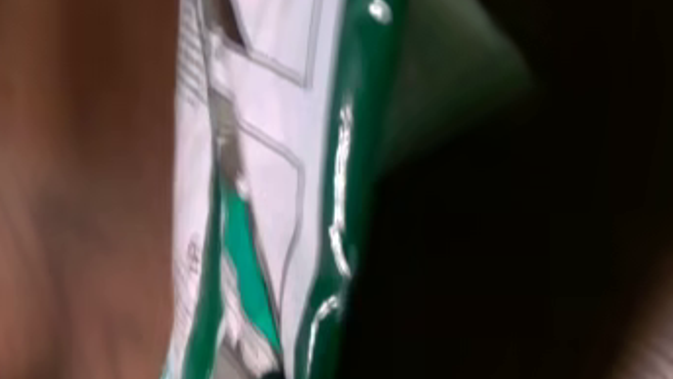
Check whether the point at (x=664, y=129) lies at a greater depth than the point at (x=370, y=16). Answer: yep
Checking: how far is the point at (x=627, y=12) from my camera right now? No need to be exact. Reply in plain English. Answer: That's 11 centimetres.
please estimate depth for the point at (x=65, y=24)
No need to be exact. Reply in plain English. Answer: Depth: 29 centimetres.
